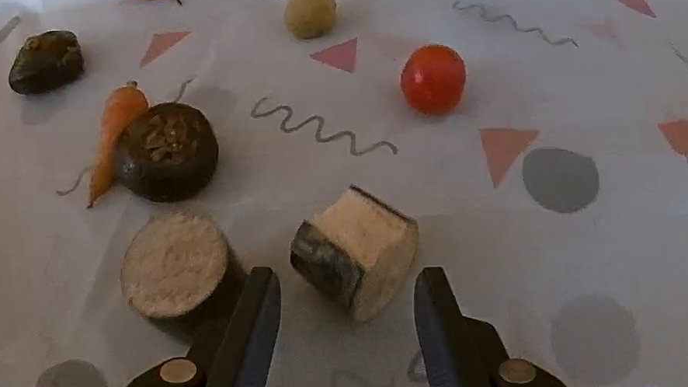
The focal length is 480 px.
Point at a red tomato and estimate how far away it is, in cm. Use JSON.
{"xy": [432, 78], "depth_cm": 17.9}
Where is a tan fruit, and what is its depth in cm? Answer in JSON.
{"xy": [310, 12], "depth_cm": 22.7}
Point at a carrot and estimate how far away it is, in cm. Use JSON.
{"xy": [116, 126], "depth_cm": 18.5}
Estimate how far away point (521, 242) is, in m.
0.147
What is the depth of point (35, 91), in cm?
22.3
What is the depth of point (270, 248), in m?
0.156
